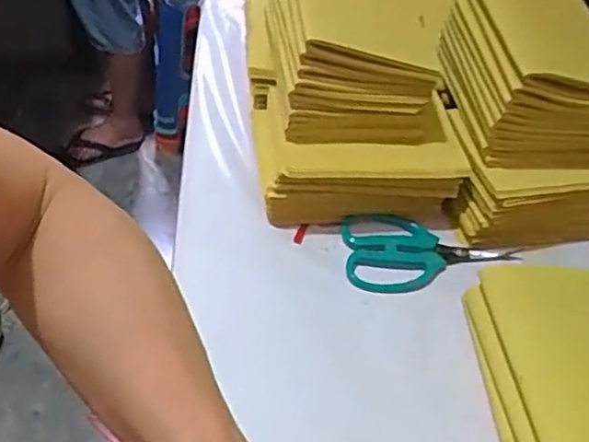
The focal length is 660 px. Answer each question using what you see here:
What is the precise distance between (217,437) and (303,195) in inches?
12.55

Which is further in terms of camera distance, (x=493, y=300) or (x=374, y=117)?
(x=374, y=117)

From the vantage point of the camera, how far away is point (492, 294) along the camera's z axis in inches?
19.80

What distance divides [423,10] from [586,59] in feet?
0.568

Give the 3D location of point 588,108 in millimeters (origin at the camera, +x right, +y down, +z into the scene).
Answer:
(236, -90, 524)

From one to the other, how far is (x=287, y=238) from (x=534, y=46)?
13.12 inches

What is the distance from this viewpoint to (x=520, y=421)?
427 mm

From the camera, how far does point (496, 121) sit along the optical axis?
1.735 feet

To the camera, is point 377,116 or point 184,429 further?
point 377,116

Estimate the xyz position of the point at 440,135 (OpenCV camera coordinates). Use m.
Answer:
(0.128, -0.075, 0.576)

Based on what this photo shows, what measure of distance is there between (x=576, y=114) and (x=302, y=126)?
222 mm

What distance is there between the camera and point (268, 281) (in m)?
0.553

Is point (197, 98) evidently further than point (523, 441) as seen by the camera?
Yes

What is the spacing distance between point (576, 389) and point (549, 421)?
0.030 metres

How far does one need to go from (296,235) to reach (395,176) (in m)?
0.099

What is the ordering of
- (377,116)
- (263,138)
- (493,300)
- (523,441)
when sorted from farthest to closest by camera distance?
1. (263,138)
2. (377,116)
3. (493,300)
4. (523,441)

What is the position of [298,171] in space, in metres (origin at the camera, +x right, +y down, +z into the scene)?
(0.003, -0.040, 0.528)

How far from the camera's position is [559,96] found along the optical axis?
1.684 feet

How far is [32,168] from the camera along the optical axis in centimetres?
30.3

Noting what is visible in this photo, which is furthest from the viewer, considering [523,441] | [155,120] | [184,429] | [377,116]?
[155,120]

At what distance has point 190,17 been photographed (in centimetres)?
160.9

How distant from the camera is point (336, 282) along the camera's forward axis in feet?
1.772

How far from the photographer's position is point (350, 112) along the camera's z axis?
54.2 centimetres
